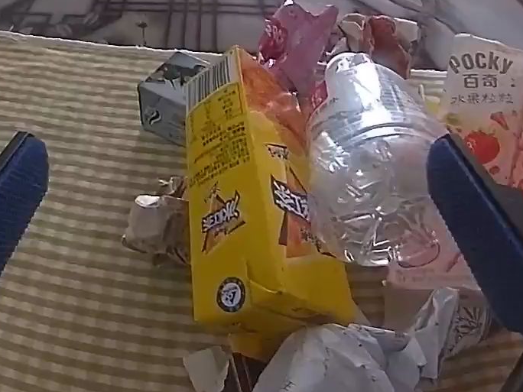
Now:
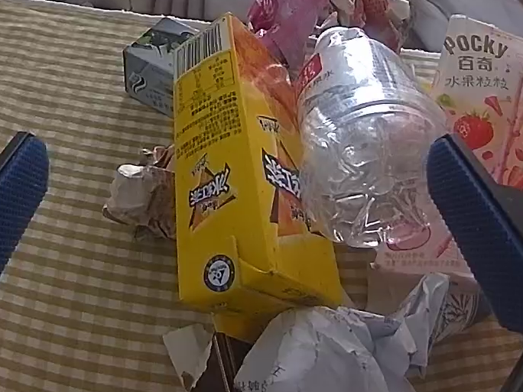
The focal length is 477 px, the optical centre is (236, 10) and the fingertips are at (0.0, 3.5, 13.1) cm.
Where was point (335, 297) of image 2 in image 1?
[347, 315]
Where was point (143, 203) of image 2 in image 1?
[159, 231]
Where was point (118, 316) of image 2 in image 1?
[139, 341]
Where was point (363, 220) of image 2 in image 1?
[371, 239]
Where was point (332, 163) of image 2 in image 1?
[339, 185]
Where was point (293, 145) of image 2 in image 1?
[302, 170]
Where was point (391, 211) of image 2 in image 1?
[400, 229]
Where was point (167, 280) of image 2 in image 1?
[185, 305]
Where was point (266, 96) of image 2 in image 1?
[275, 124]
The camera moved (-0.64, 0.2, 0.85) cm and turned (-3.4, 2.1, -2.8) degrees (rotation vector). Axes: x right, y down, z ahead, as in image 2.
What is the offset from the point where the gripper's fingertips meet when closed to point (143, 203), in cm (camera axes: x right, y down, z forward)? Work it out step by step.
In image 1: (159, 231)
Lens distortion: large, but it mostly cancels out here
With the camera's turn undone = (159, 231) rotated by (3.4, -2.1, 2.8) degrees = (133, 195)
Disparity in x = 133 - 143 = -10 px
Pixels from centre = 133 - 236 = -103 px
Depth = (focal length · move right - pixels from centre · move ahead) / disparity = (477 · (-0.64) - (-103) · 0.85) / (-10) = (-305.28 - (-87.55)) / (-10) = -217.73 / (-10) = 21.8 cm
Right of the camera ≈ -4.6 cm
Down from the camera ≈ 9.5 cm
Offset = (right, down, depth) - fingertips = (-4.6, 9.5, 21.8) - (0.0, 3.5, 13.1) = (-4.6, 6.0, 8.7) cm
Would the fingertips close on that exact spot? no
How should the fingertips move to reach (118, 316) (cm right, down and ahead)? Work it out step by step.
In image 1: (139, 341)
Lens distortion: too large to triangulate
Depth ≈ 20.1 cm
Right of the camera ≈ -6.0 cm
Down from the camera ≈ 15.6 cm
Offset = (right, down, depth) - fingertips = (-6.0, 15.6, 20.1) - (0.0, 3.5, 13.1) = (-6.0, 12.1, 7.0) cm
Would the fingertips close on that exact spot? no
